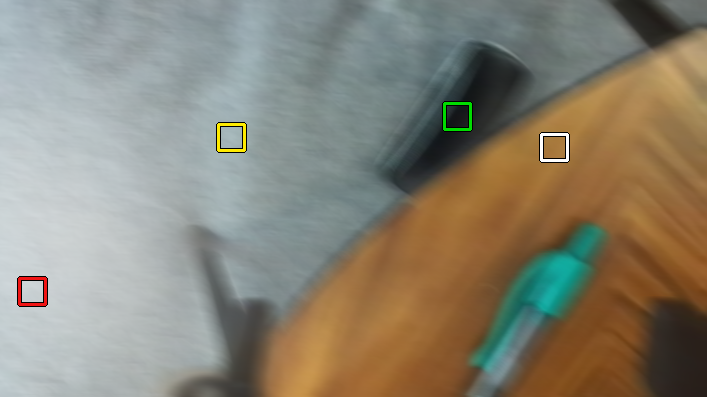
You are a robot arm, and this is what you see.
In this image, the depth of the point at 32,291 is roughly 691 mm.
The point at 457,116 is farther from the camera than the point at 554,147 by 449 mm.
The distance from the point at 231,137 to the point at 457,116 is 210 mm.
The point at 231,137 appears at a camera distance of 649 mm.
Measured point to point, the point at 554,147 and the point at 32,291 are 638 mm apart.
